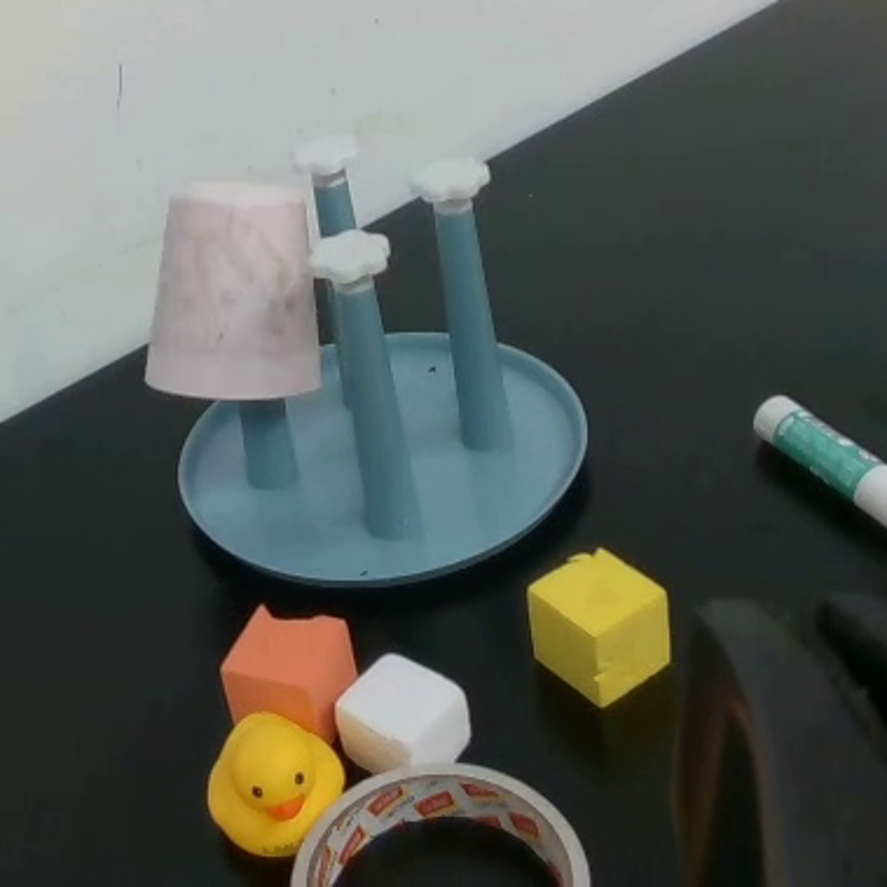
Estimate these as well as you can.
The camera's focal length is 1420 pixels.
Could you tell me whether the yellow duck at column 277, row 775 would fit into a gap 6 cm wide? yes
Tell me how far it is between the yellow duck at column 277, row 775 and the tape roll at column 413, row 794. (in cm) Best guess: 4.7 cm.
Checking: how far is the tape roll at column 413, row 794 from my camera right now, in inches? Somewhere near 19.0 in.
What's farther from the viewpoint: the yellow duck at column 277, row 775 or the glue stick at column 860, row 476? The glue stick, I'd say.
